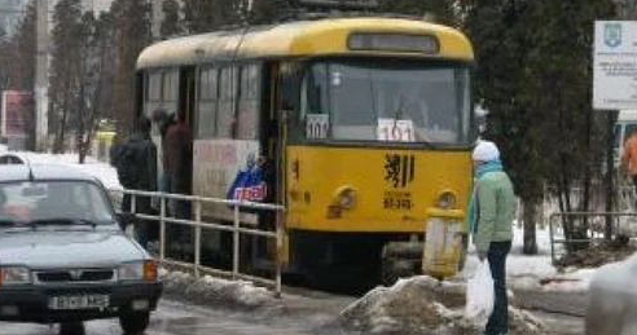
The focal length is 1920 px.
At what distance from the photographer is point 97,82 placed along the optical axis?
2572 inches

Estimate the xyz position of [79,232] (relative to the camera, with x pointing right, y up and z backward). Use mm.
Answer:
(-2174, -589, -17507)

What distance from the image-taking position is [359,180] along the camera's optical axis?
73.0ft

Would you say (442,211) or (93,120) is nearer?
(442,211)

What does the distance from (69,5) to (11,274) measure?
54.5m

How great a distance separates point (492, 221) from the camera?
16572mm

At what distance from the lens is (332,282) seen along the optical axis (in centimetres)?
2408

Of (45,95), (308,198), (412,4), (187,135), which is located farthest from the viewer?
(45,95)

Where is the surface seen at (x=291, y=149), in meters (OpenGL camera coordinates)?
(-0.31, 0.21, -22.51)

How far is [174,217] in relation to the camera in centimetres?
2485

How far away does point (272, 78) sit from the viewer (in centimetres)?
2327

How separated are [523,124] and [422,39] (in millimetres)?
3406

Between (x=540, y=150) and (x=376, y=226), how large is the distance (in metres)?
4.03

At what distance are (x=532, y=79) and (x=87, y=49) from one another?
142 ft

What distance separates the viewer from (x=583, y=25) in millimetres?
25542

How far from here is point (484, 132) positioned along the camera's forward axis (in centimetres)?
2582

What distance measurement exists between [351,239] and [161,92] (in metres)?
6.67

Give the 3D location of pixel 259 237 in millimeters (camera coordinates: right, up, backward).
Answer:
(-693, -823, -22590)

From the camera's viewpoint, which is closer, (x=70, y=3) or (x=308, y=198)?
(x=308, y=198)

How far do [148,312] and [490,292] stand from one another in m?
3.04

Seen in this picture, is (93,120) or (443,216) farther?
(93,120)

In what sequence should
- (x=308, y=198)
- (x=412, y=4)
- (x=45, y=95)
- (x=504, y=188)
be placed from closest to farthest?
(x=504, y=188)
(x=308, y=198)
(x=412, y=4)
(x=45, y=95)

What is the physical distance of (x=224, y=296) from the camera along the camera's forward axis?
69.4ft
